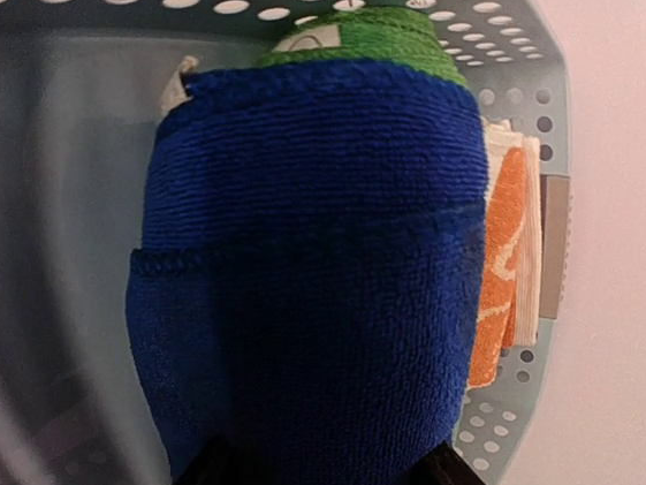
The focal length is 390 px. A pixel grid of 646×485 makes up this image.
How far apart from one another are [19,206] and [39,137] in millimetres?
18

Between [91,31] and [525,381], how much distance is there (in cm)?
26.8

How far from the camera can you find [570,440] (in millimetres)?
211

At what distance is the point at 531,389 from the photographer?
211 millimetres

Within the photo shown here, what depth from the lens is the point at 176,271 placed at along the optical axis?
69 mm

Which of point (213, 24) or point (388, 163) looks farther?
point (213, 24)

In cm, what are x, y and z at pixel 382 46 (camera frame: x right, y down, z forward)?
(1.5, -4.7, 8.7)

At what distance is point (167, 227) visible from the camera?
7.0 centimetres

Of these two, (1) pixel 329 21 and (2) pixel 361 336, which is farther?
(1) pixel 329 21

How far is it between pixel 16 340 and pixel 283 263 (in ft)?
0.25

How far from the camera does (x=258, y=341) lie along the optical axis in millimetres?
67

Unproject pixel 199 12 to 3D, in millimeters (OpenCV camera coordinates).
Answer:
(-31, -58, 85)

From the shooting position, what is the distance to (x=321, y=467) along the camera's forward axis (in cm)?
6.9

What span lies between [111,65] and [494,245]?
150mm

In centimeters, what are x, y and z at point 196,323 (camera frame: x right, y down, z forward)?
(-2.4, 1.5, 7.0)

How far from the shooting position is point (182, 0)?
0.07 metres

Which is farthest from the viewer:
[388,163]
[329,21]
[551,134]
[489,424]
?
[489,424]

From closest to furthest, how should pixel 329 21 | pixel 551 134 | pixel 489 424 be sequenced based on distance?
pixel 329 21, pixel 551 134, pixel 489 424

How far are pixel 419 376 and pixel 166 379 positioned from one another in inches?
2.07

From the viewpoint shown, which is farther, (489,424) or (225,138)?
(489,424)

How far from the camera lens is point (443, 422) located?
0.07m

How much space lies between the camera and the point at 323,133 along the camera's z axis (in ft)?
0.20

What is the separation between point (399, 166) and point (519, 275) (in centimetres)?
14.1
